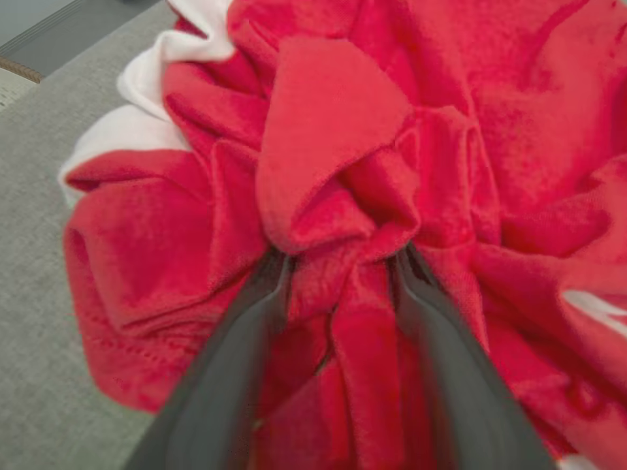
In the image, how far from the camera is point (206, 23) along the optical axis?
10.8 cm

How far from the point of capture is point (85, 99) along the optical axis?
0.127 metres

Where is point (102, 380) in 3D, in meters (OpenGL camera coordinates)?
(-0.055, -0.038, -0.085)

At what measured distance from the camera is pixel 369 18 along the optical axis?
110 millimetres

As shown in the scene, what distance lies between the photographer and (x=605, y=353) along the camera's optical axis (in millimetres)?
65

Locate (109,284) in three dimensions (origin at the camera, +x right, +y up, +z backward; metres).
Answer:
(-0.054, -0.013, -0.086)

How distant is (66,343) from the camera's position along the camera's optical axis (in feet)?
0.301

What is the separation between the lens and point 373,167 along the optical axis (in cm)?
8.0

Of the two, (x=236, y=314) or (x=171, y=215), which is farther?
(x=171, y=215)

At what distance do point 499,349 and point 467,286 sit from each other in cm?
1.8

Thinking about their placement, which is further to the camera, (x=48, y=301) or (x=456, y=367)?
(x=48, y=301)

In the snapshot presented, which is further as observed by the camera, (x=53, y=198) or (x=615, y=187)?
(x=53, y=198)

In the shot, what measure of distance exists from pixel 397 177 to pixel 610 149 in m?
0.079

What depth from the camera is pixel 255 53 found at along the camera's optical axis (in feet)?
0.349

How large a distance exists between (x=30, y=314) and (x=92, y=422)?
0.120 ft

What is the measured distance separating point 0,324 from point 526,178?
162 mm

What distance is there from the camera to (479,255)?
8.6cm

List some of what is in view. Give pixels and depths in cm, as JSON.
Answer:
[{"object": "garment", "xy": [333, 130], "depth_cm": 7.9}]
